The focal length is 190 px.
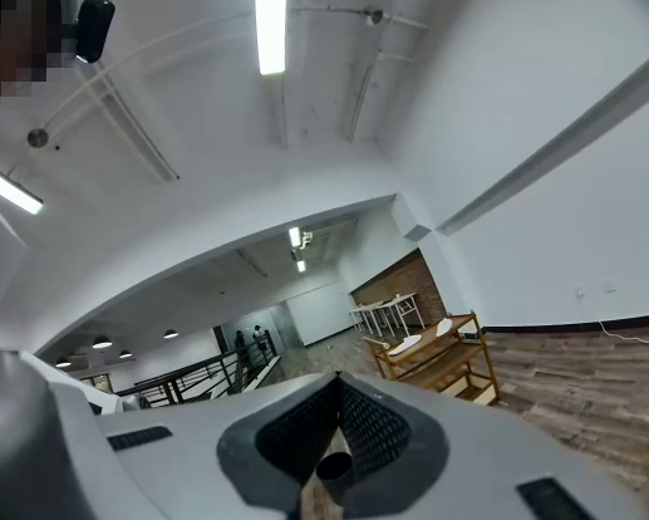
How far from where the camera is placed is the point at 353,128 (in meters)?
2.338

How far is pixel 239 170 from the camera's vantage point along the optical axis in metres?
2.291

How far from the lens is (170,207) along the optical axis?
2.094 metres

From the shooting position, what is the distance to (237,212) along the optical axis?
2.128 metres

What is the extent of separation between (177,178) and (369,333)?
17.535ft

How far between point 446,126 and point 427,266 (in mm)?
1961

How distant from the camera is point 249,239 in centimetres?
215.1

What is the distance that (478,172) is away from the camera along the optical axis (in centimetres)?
136.1

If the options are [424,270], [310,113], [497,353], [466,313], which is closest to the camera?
[497,353]

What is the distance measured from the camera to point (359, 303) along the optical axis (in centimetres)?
656.3

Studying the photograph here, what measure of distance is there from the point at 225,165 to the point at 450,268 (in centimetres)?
314.8

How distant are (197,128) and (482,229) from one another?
339.9 centimetres

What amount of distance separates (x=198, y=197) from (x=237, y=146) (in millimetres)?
863

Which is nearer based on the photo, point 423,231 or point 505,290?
point 505,290

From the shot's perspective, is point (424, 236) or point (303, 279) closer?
point (424, 236)

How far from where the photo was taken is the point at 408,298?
3416 millimetres

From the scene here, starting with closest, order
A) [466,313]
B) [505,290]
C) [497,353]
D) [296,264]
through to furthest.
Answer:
[497,353] → [505,290] → [466,313] → [296,264]

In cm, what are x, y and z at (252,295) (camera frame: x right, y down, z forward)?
(-241.6, 116.7, 614.7)

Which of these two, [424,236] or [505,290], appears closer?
[505,290]

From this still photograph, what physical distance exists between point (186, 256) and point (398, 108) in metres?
3.056

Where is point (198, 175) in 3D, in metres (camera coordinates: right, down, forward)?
(-1.664, -1.152, 2.237)

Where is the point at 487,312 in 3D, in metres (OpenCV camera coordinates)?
(1.967, 0.584, 1.773)

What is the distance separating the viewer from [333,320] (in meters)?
6.293
